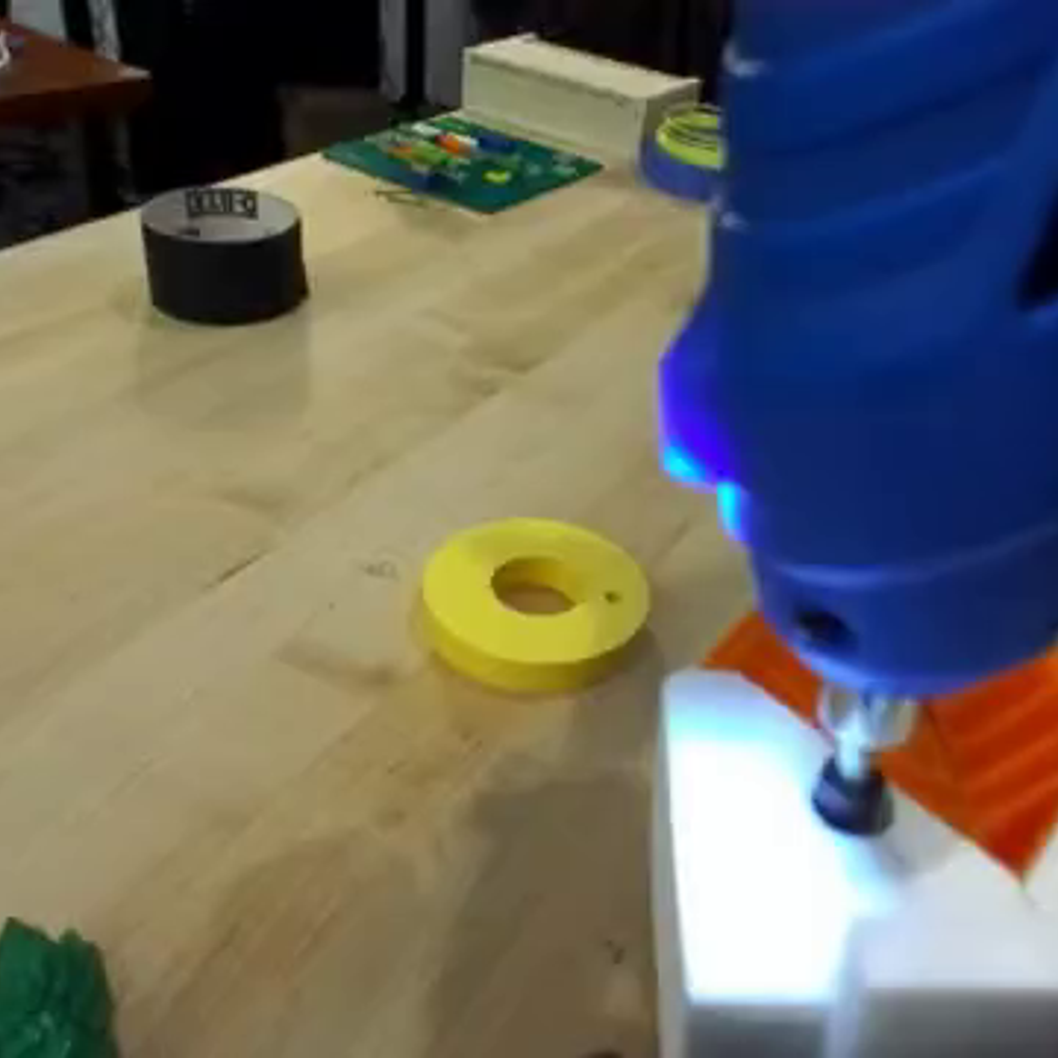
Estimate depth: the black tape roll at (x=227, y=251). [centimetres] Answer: 57.0 centimetres
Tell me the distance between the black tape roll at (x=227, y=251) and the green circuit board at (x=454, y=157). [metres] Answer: 0.338 metres
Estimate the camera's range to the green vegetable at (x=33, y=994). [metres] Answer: 0.258 metres
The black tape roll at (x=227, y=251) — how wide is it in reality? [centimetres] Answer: 8.2 centimetres
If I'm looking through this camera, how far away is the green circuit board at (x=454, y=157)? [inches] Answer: 33.9 inches
